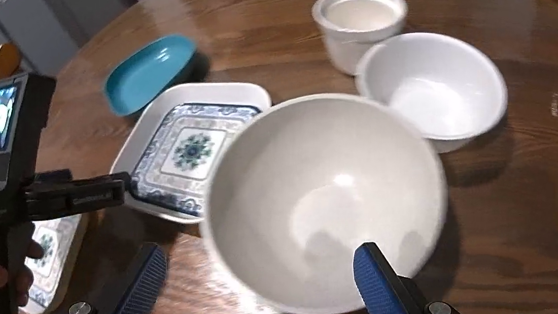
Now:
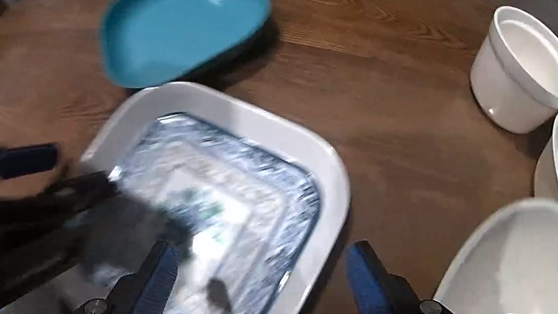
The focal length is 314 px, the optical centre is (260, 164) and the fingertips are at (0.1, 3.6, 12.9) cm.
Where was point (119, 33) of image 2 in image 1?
[116, 90]
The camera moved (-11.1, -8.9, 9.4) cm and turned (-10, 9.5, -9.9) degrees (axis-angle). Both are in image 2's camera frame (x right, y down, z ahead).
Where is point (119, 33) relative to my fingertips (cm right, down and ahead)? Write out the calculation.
Same point in image 1: (116, 90)
Lens distortion: too large to triangulate
Depth ≈ 23.0 cm
Right of the camera ≈ -11.9 cm
Down from the camera ≈ -11.1 cm
From the fingertips = (right, down, depth) - fingertips = (-11.9, -11.1, 23.0) - (0.1, 3.6, 12.9) = (-12.0, -14.7, 10.1) cm
Is that point where the fingertips would close? no
